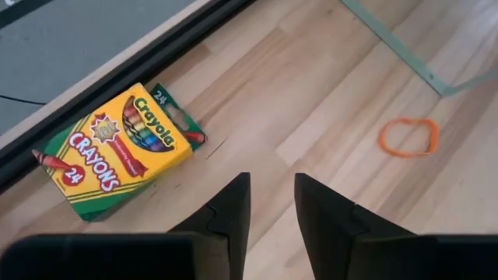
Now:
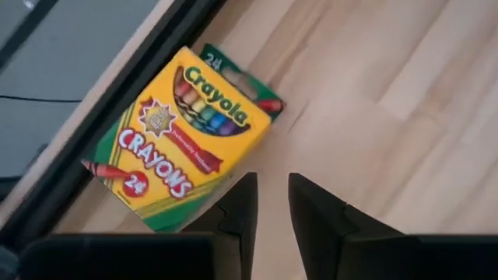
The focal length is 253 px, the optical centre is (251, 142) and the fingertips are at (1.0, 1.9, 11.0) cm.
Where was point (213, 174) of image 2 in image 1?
[138, 178]
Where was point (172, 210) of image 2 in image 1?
[98, 200]
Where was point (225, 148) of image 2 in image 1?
[151, 160]
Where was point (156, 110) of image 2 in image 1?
[106, 123]
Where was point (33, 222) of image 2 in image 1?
out of view
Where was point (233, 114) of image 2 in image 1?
[164, 137]
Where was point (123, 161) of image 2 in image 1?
[68, 156]
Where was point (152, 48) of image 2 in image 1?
[115, 79]
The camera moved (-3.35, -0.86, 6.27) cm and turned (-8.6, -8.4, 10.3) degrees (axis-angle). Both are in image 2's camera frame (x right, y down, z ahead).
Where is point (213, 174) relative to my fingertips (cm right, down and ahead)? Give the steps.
Same point in image 1: (138, 178)
Lens distortion: small
Without the rotation = (138, 178) rotated by (8.6, 8.4, -10.3) degrees = (185, 154)
Shift in x = 185 - 213 = -28 px
Pixels from centre = 185 - 251 = -66 px
Depth = (focal length * move right - pixels from centre * move ahead) / shift = (253 * (-3.35) - (-66) * 6.27) / (-28) = (-847.55 - (-413.82)) / (-28) = -433.73 / (-28) = 15.5 cm
Right of the camera = (x - centre x) * depth / focal length = (213 - 251) * 15.5 / 253 = -2.3 cm
Down from the camera = (y - centre y) * depth / focal length = (174 - 142) * 15.5 / 253 = 2.0 cm
Offset = (right, down, depth) - fingertips = (-2.3, 2.0, 15.5) - (1.0, 1.9, 11.0) = (-3.3, 0.1, 4.5) cm
If I closed now, would that point be between the fingertips? no
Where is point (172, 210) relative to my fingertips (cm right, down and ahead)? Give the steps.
Same point in image 1: (98, 200)
Lens distortion: small
Without the rotation = (98, 200) rotated by (8.6, 8.4, -10.3) degrees = (156, 179)
Shift in y = 179 - 210 = -31 px
Pixels from centre = 179 - 142 = 37 px
Depth = (focal length * move down - pixels from centre * move ahead) / shift = (253 * (-0.86) - 37 * 6.27) / (-31) = (-217.58 - 231.99) / (-31) = -449.57 / (-31) = 14.5 cm
Right of the camera = (x - centre x) * depth / focal length = (172 - 251) * 14.5 / 253 = -4.5 cm
Down from the camera = (y - centre y) * depth / focal length = (210 - 142) * 14.5 / 253 = 3.9 cm
Offset = (right, down, depth) - fingertips = (-4.5, 3.9, 14.5) - (1.0, 1.9, 11.0) = (-5.5, 2.0, 3.5) cm
If I closed now, would that point be between the fingertips? no
